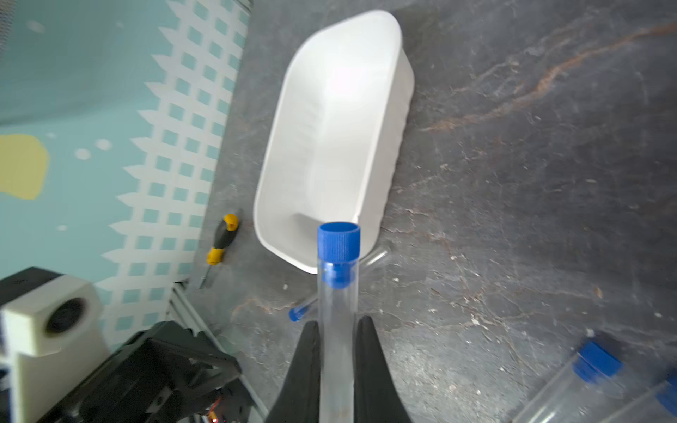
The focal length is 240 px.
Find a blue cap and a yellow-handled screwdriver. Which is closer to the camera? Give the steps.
Blue cap: at (596, 363), depth ≈ 14.7 cm
Yellow-handled screwdriver: at (226, 231), depth ≈ 44.3 cm
Depths: 14.7 < 44.3
Closer to the camera: blue cap
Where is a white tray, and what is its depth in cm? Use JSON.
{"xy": [335, 141], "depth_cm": 32.4}
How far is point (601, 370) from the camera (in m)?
0.146
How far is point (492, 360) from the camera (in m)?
0.182
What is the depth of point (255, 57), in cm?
53.4
